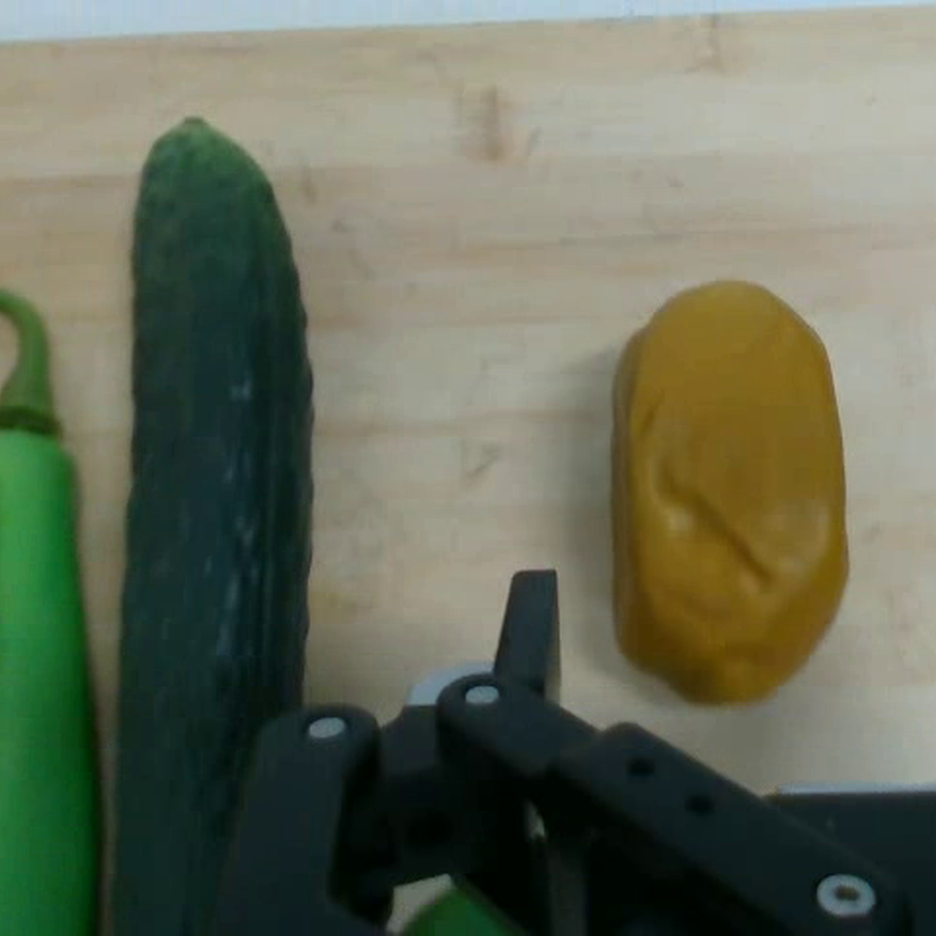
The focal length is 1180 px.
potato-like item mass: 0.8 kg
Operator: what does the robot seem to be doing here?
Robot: It looks like the gripper is positioned over a wooden surface to pick up or sort vegetable-like items.
Operator: So how far away from us is the dark green cucumber at (215, 507) in this picture? Round it. Tell me briefly.
Robot: Roughly 0.25 m.
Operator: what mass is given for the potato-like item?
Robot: The given mass is 0.8 kg.
Operator: I'm curious how wide the mustard-yellow potato at (734, 490) is. Round it. Answer in a sentence.
Robot: I'd estimate 0.05 m.
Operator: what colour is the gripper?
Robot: The gripper is black.
Operator: how long is the mustard-yellow potato at (734, 490)
Round it. Answer in a sentence.
Robot: It's 0.09 m long.
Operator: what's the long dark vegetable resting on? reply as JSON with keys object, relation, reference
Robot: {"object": "cucumber", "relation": "on", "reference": "wooden surface"}
